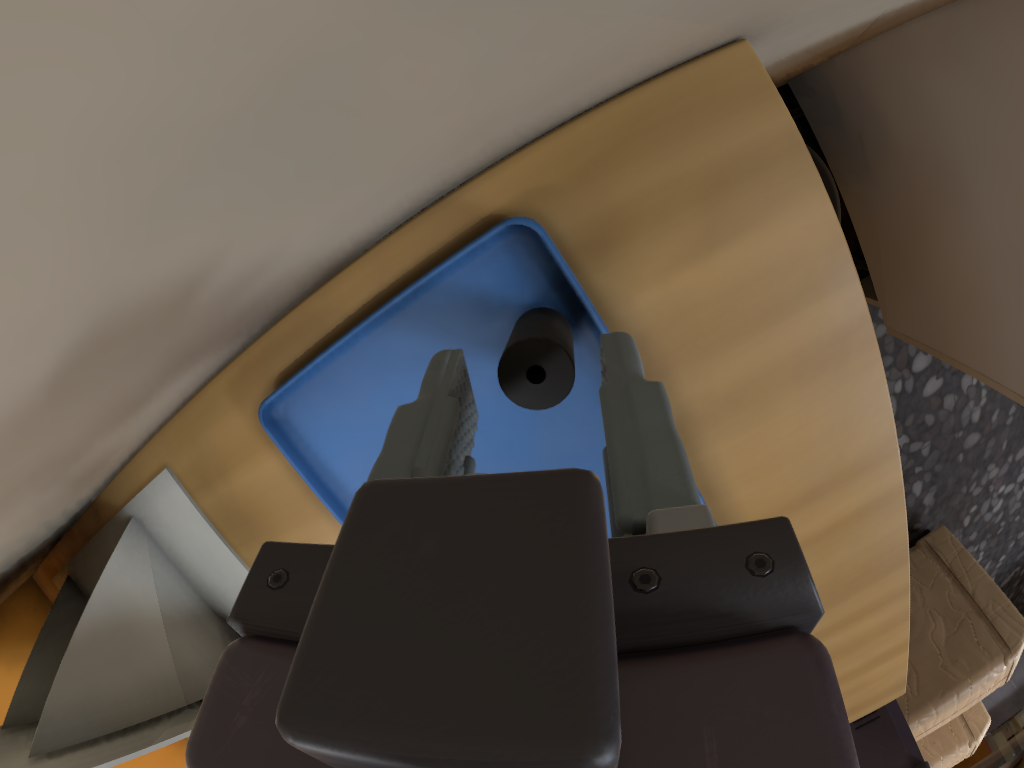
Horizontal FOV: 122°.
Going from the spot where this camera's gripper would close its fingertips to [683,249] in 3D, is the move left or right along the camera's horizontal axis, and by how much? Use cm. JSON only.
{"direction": "right", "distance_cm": 6.5}

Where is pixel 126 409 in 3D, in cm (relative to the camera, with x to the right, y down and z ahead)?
(-15.0, 1.0, 14.4)

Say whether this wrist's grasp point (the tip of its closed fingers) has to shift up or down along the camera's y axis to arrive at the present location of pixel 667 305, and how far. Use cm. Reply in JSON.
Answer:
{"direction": "up", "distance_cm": 3.2}

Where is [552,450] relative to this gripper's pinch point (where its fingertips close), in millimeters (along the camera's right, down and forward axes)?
(11, 34, 66)

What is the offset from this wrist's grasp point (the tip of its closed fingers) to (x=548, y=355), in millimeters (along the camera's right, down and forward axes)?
(4, -7, -2)

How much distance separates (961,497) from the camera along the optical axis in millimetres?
1104

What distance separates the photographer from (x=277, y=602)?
0.223 feet

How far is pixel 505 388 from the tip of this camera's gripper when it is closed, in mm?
11

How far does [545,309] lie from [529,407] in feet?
0.169

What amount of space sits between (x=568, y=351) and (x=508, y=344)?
20mm

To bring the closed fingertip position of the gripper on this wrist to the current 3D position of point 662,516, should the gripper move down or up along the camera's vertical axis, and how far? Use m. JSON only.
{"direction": "down", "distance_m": 0.027}

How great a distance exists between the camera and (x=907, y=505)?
1.135 meters

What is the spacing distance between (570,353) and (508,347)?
0.021m

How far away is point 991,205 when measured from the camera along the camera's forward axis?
0.367m

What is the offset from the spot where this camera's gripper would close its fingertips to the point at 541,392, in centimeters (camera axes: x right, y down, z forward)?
(0.2, 0.5, 0.3)

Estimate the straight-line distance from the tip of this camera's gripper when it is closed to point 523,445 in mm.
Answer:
73

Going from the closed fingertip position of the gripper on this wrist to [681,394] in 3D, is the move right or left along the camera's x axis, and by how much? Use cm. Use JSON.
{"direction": "right", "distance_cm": 7.0}

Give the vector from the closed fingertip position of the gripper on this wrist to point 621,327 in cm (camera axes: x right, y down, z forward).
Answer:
(4.0, -2.2, 4.6)

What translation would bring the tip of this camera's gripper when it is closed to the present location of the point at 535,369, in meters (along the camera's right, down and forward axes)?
(0.001, -0.003, 0.016)

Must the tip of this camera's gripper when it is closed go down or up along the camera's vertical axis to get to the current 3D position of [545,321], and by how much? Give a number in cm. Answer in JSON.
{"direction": "up", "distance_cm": 2.1}
